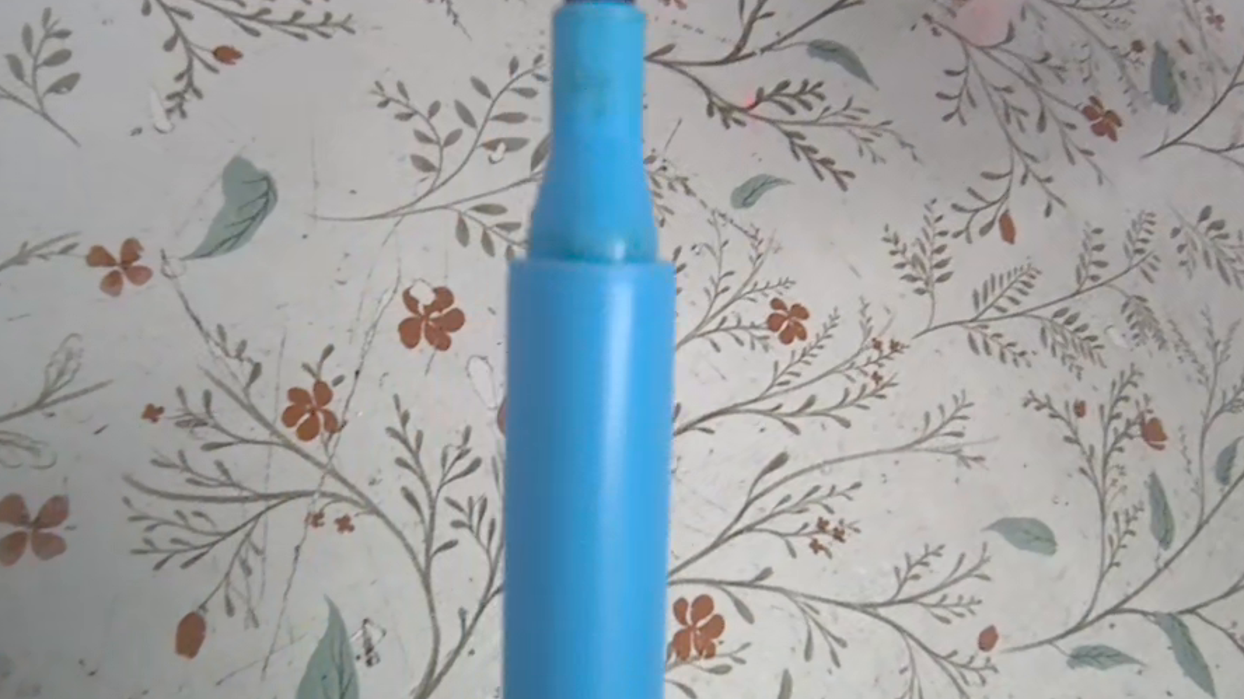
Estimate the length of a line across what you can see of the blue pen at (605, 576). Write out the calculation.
Real size ≈ 1.4 cm
Edge pixels: (505, 575), (665, 578)
Apparent size = sqrt((665 - 505)^2 + (578 - 575)^2) = 160 px
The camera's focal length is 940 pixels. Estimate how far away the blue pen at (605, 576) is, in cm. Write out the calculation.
Depth = focal length * real size / apparent size = 940 * 1.4 / 160 = 8.2 cm
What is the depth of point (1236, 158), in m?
0.385
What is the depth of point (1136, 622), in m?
0.289
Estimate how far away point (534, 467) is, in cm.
8.1
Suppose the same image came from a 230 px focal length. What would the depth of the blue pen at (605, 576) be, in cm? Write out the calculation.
Depth = focal length * real size / apparent size = 230 * 1.4 / 160 = 2.0 cm
